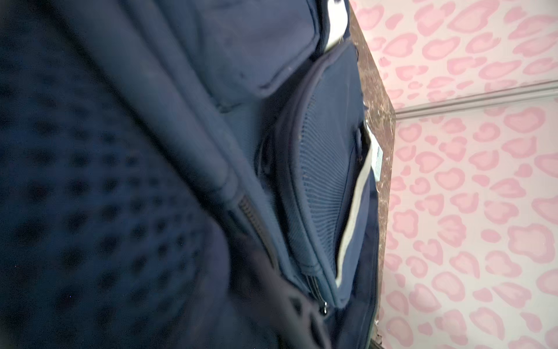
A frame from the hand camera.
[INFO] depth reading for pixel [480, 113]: 62.0 cm.
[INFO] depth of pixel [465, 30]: 44.6 cm.
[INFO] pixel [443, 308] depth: 57.1 cm.
